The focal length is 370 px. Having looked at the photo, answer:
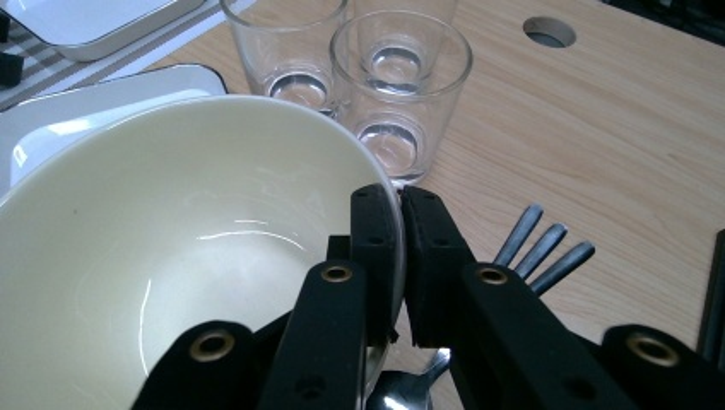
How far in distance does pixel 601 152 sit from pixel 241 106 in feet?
0.830

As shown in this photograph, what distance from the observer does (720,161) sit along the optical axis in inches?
10.58

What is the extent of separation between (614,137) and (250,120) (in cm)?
26.7

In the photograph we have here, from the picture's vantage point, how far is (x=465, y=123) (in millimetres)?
279

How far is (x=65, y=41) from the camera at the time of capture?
31.3 centimetres

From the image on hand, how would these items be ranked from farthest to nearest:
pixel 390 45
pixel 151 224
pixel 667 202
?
pixel 667 202
pixel 390 45
pixel 151 224

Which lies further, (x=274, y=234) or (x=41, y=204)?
(x=274, y=234)

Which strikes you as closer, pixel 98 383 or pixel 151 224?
pixel 98 383

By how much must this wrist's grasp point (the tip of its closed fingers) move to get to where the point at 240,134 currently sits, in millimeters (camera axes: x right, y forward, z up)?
(-61, 48, 37)

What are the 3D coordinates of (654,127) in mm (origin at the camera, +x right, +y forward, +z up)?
(226, 285, 60)

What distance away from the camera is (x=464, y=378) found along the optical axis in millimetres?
73

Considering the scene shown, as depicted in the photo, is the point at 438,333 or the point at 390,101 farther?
the point at 390,101

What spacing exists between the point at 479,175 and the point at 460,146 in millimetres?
28

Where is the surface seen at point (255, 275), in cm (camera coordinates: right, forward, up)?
(-5.1, 17.8, -3.4)

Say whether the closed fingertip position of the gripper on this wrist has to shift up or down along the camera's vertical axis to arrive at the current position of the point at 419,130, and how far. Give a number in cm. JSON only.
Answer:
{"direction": "up", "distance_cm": 4.5}

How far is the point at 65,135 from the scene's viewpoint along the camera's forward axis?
25.4 centimetres

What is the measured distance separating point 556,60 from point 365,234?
325mm

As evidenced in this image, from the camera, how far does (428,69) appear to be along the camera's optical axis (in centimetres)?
22.4

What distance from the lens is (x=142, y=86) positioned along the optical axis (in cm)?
26.4

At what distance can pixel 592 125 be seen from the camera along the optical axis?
0.930ft

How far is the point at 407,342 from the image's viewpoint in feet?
0.636

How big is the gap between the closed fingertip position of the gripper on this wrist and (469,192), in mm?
148

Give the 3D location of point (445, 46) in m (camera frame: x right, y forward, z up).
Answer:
(0.046, 0.205, 0.087)

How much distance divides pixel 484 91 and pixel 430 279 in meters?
0.261

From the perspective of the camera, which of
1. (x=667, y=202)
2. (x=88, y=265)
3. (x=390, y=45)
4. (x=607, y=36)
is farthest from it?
(x=607, y=36)

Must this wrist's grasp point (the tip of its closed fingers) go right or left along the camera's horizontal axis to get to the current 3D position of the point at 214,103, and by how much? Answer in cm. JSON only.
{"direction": "left", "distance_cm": 6.7}

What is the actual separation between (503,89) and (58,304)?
12.10 inches
